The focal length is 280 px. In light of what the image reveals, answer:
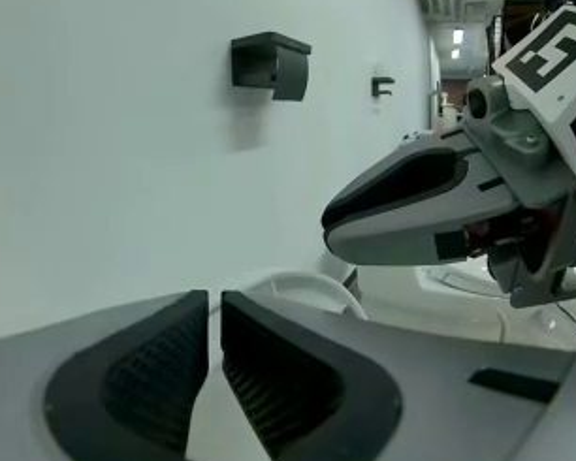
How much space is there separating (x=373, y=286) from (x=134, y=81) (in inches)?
41.95

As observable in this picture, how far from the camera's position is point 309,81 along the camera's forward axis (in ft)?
2.652

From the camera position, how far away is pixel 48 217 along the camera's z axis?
0.296 m

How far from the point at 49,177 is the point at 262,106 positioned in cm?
49.6

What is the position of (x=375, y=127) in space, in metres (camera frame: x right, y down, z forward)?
(0.505, -0.549, 1.537)

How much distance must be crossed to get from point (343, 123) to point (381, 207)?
40.76 inches

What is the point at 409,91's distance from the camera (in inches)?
95.72

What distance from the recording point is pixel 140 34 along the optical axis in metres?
0.324

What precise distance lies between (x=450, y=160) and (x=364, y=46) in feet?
4.434

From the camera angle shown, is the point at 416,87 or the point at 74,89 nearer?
the point at 74,89

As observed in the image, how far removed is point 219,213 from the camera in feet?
1.953

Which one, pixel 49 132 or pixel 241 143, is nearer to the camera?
pixel 49 132

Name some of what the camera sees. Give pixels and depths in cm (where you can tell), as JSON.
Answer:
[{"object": "black box", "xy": [272, 64], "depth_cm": 48.5}, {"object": "seat", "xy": [287, 288]}]

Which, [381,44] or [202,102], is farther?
[381,44]

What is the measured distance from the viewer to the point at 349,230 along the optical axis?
0.167 meters

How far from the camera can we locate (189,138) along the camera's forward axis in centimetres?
47.1

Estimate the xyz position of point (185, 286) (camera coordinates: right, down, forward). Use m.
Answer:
(-0.202, 0.122, 0.564)

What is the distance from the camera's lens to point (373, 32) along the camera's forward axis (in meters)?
1.328
